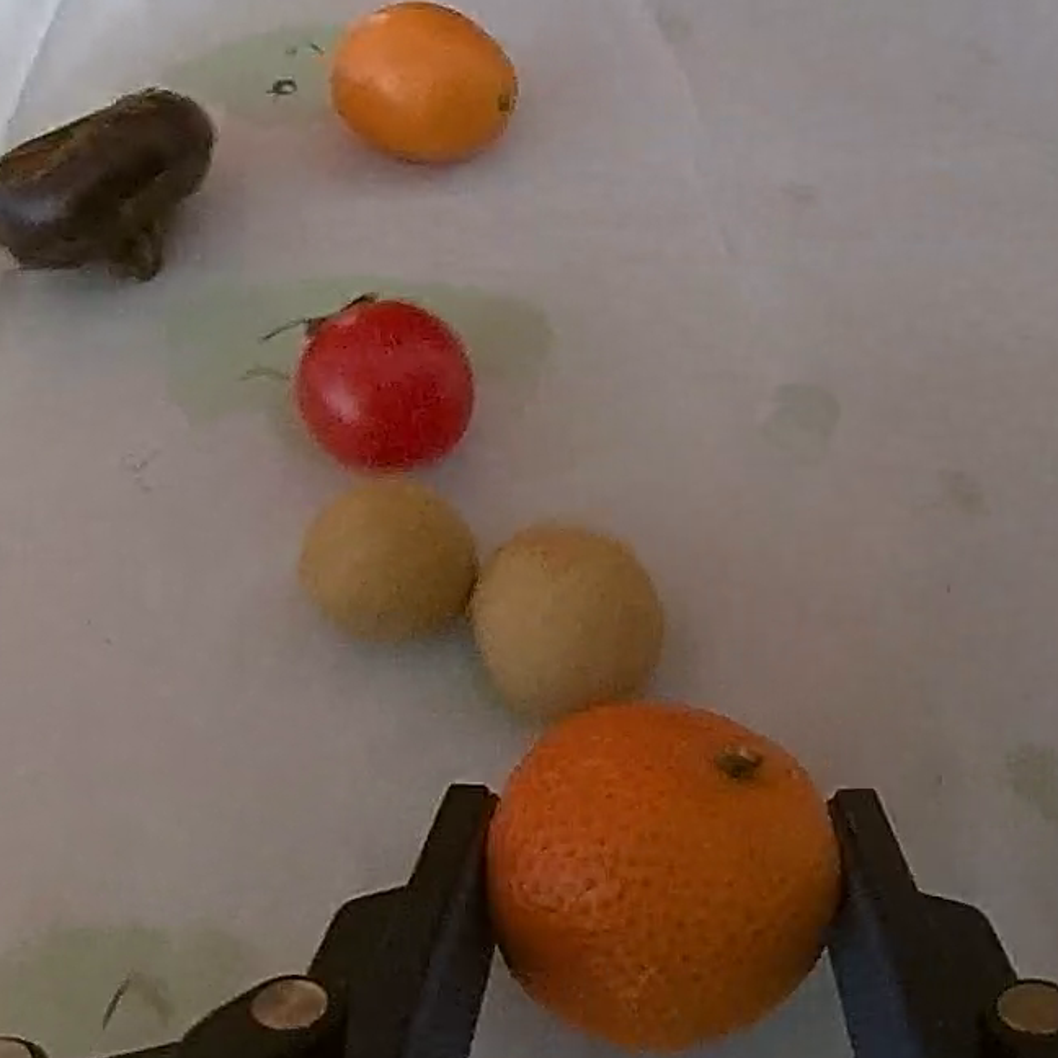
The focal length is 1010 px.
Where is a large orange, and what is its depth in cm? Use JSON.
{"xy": [662, 893], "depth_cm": 9.2}
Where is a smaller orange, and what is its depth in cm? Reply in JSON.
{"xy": [425, 82], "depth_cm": 18.2}
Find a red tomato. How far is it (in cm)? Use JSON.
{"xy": [384, 384], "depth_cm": 14.4}
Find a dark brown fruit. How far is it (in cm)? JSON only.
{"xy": [95, 200], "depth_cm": 14.9}
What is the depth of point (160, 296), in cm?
16.9
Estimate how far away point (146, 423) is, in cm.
15.4
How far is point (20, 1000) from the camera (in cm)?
10.3
